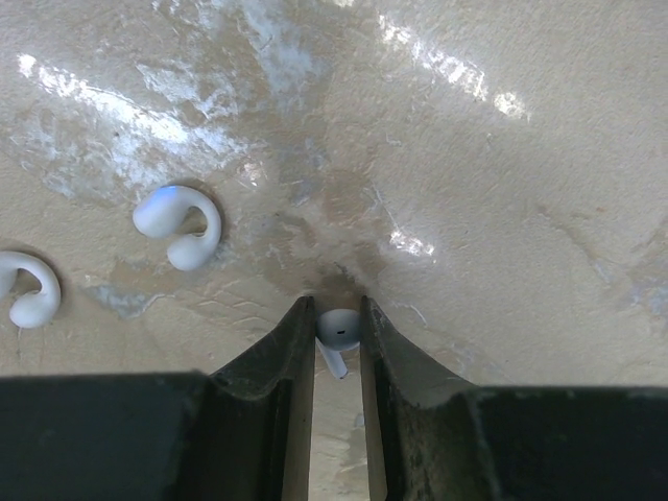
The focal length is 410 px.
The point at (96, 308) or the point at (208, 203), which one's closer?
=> The point at (208, 203)
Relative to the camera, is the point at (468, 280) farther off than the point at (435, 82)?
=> Yes
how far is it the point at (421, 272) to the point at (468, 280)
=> 1.8 cm
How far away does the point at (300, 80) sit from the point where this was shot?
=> 11.8 cm
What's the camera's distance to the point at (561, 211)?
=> 13.9 cm
